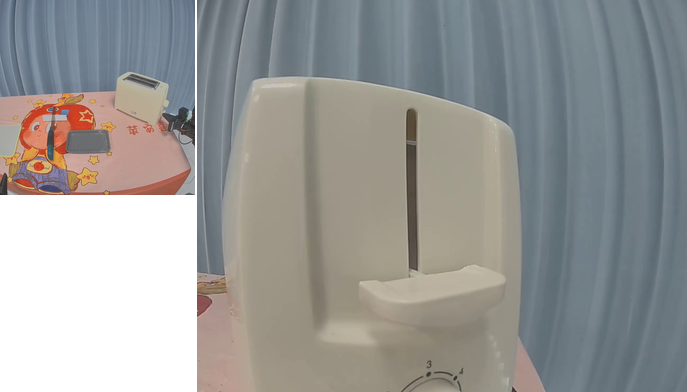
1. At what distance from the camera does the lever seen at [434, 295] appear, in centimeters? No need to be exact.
Its depth is about 8 cm.
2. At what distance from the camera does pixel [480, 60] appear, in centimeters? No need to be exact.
Its depth is about 88 cm.
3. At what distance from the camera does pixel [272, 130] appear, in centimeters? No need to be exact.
Its depth is about 7 cm.
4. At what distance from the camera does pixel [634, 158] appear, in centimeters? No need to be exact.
Its depth is about 80 cm.
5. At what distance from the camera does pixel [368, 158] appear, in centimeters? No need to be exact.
Its depth is about 9 cm.
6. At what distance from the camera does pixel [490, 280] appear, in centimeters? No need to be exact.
Its depth is about 9 cm.
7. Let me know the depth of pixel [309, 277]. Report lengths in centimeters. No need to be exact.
I'd say 7 cm.
